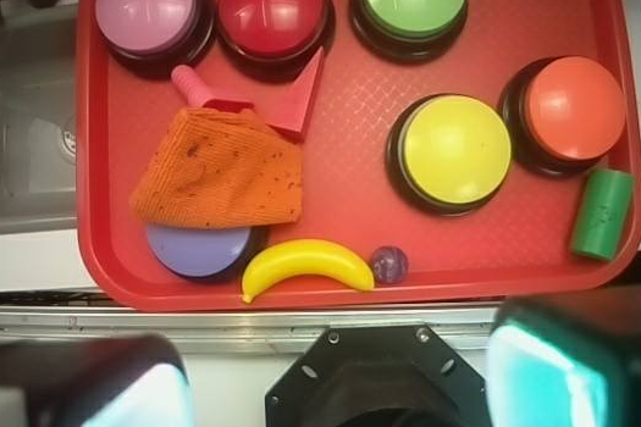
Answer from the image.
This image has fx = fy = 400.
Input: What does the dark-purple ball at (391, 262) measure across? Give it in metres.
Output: Around 0.024 metres across.
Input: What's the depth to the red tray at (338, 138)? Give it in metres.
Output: It's roughly 0.294 metres from the lens.
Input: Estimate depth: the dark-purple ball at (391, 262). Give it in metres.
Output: Close to 0.270 metres.
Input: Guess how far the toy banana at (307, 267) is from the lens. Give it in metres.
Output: Around 0.268 metres.
